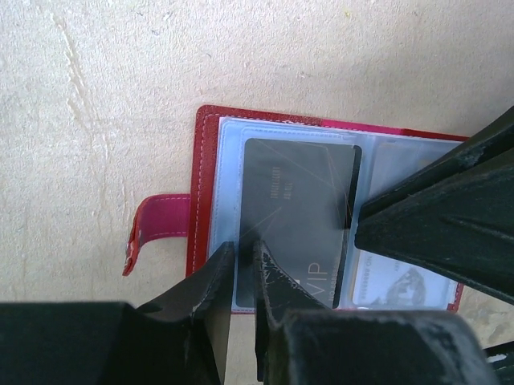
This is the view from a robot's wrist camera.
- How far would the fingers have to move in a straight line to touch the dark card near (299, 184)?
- roughly 4.0 cm
